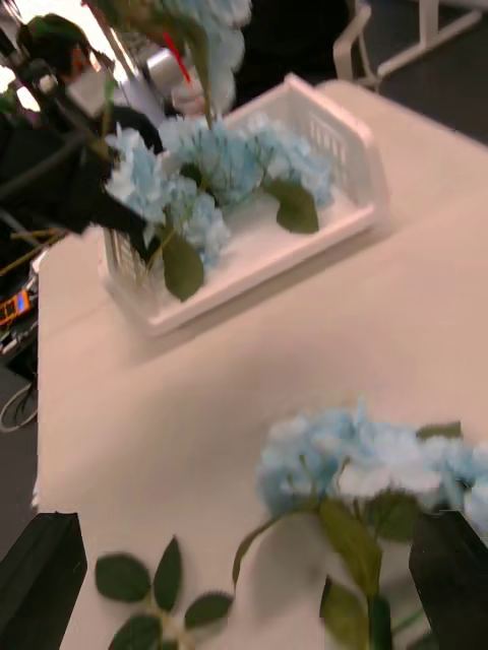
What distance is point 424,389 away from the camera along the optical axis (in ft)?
1.265

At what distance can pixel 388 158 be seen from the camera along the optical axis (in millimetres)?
605

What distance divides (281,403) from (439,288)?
218 millimetres

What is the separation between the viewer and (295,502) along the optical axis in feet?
1.117

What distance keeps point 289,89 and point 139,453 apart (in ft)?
1.860

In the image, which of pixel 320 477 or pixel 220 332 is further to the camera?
pixel 220 332

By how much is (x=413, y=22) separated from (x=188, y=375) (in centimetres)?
294.3

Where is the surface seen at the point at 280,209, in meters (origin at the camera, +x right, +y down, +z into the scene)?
(0.062, -0.176, 0.603)

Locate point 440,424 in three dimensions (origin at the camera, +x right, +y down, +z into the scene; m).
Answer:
(0.184, 0.089, 0.362)

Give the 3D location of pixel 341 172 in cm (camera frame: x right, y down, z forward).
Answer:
(14.3, -21.7, 55.8)

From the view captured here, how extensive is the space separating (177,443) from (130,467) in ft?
0.206

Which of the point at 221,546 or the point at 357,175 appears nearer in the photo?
the point at 221,546

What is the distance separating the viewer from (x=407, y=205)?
1.757ft

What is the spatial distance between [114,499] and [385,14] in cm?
335.1

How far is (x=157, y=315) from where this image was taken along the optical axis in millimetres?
559

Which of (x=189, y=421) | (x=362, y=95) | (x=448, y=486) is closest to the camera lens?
(x=448, y=486)

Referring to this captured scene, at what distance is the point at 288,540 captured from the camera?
0.353 m

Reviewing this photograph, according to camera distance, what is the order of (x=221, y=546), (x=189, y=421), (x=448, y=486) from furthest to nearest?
(x=189, y=421), (x=221, y=546), (x=448, y=486)

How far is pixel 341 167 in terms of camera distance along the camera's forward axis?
1.809ft

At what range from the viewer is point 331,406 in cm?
41.1

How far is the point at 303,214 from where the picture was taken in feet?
1.820

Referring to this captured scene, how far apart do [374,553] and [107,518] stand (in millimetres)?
286

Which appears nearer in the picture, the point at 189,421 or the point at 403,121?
the point at 189,421
